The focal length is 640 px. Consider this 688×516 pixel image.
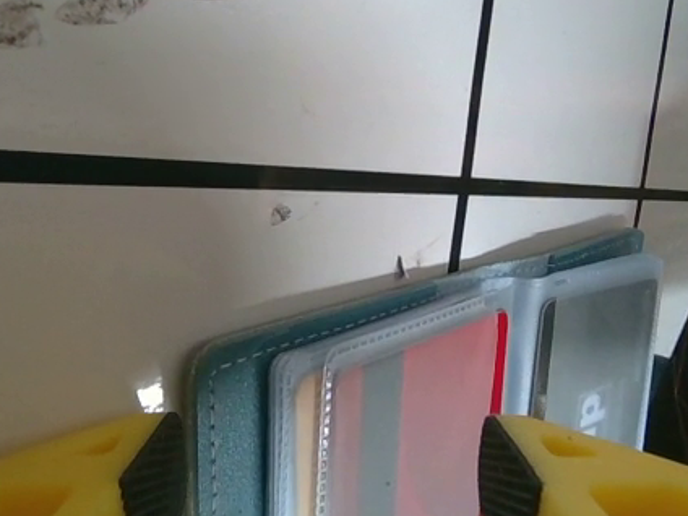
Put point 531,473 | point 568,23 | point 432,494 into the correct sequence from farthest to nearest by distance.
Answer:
point 568,23
point 432,494
point 531,473

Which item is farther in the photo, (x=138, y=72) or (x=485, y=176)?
(x=485, y=176)

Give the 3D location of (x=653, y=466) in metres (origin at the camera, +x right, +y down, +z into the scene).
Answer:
(0.035, 0.024, 0.076)

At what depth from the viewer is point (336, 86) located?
109mm

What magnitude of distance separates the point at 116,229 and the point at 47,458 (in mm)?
30

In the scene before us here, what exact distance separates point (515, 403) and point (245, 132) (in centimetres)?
9.6

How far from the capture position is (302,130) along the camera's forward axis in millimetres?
106

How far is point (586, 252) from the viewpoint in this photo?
18.5 centimetres

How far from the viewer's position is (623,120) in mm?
192

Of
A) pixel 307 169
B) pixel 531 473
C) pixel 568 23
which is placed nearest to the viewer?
pixel 531 473

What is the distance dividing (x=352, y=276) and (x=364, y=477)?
0.037m

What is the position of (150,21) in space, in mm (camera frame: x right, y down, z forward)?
(-26, -32, 83)

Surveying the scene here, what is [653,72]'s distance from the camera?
0.657ft

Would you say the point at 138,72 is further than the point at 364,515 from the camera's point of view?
No

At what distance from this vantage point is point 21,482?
2.80 inches

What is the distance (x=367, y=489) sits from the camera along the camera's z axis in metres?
0.124

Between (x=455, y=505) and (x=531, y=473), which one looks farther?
(x=455, y=505)

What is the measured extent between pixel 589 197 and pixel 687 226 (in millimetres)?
88

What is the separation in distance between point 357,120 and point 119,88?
0.045m

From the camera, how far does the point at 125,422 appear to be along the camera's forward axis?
0.087m

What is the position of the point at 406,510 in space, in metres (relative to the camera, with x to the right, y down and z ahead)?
(0.013, 0.051, 0.134)

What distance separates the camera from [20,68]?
0.073 meters

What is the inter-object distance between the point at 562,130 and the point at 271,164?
9.6 centimetres
